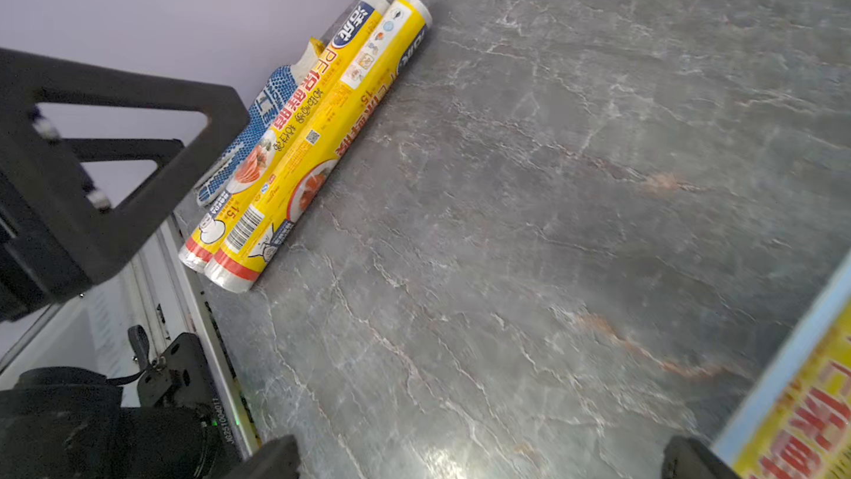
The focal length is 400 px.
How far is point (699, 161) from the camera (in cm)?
26.0
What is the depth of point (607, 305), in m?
0.250
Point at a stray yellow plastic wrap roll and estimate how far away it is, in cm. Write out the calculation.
Location: (316, 149)
Edges: (221, 286), (419, 0)
Span in pixels = sqrt((419 - 221)**2 + (286 - 0)**2) = 348 px
True span ~ 29.9 cm
Depth = focal length * true span / span in pixels = 400 * 29.9 / 348 = 34.4 cm
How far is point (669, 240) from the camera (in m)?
0.250
